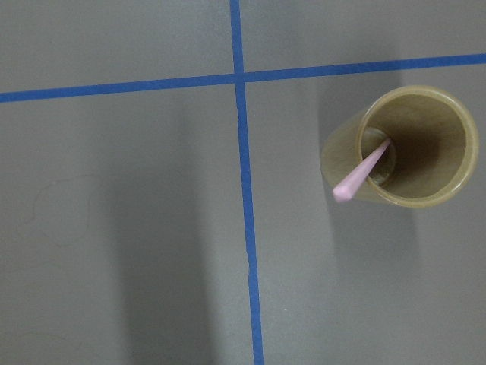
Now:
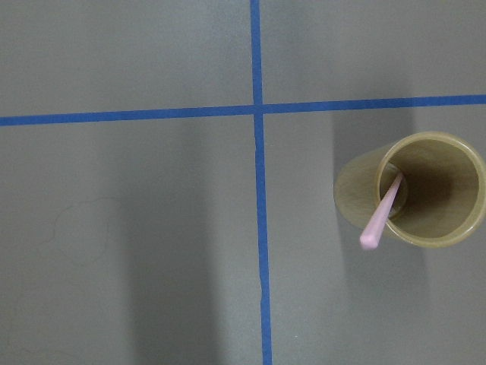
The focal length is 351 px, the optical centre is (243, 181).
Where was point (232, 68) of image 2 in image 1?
[211, 35]
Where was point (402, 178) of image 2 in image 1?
[390, 143]
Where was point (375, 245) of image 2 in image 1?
[349, 197]
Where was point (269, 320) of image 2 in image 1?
[257, 294]
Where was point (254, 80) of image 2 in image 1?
[234, 48]
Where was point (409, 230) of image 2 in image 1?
[396, 194]
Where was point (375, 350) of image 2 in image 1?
[366, 321]
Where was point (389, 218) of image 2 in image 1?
[378, 184]
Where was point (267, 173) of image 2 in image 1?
[251, 144]
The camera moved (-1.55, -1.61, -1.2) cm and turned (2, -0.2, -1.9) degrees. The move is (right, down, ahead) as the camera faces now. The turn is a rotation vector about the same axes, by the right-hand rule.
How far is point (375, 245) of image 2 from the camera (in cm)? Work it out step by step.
Match in image 1: (349, 197)
Lens distortion: small
Without the rotation = (349, 197) rotated by (-2, 0.2, 1.9) degrees = (350, 213)
Parallax in y = 213 - 245 = -32 px
Pixels from centre = 213 - 181 = 32 px
Depth = (focal length · move down - pixels from centre · move ahead) / parallax = (351 · (-1.61) - 32 · (-1.2)) / (-32) = (-565.11 - (-38.4)) / (-32) = -526.71 / (-32) = 16.5 cm
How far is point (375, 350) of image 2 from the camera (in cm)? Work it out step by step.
Match in image 1: (366, 321)
Lens distortion: small
Without the rotation = (366, 321) rotated by (-2, 0.2, 1.9) degrees = (364, 340)
Parallax in x = 364 - 375 = -11 px
Pixels from centre = 364 - 243 = 121 px
Depth = (focal length · move right - pixels from centre · move ahead) / parallax = (351 · (-1.55) - 121 · (-1.2)) / (-11) = (-544.05 - (-145.2)) / (-11) = -398.85 / (-11) = 36.3 cm
